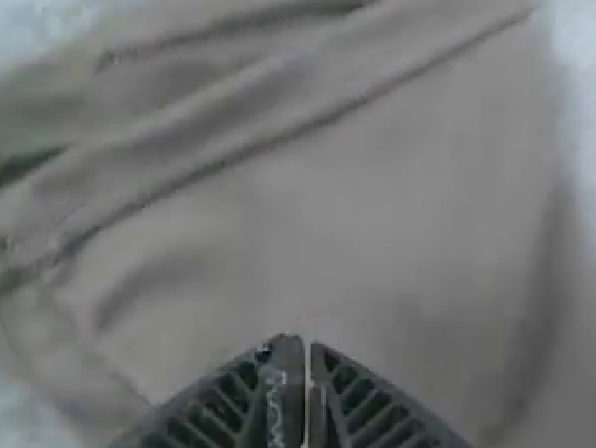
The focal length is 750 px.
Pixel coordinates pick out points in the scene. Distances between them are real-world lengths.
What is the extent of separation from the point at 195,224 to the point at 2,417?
0.266 feet

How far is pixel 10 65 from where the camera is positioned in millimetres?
199

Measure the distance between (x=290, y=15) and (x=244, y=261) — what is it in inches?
2.66

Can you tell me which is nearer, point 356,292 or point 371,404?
point 371,404

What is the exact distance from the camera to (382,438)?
10.4 centimetres

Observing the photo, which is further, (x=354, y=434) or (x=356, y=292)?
(x=356, y=292)

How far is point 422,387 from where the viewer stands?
0.694ft

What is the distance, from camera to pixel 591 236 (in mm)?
222

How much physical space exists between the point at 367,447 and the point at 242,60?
4.77 inches

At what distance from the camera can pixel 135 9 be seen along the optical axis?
0.646 ft

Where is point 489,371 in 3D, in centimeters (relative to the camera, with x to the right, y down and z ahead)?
(5.6, 4.3, 21.4)

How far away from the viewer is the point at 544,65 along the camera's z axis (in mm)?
214

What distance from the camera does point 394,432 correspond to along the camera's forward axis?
0.345ft

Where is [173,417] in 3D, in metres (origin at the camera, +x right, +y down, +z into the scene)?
(-0.018, 0.028, 0.107)

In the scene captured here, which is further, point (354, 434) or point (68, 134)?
point (68, 134)

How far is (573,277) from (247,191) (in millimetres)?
103

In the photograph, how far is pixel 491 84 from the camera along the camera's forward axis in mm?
214

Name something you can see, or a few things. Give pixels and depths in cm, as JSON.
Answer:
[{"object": "folded olive shirt", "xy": [310, 175], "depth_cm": 20.6}]
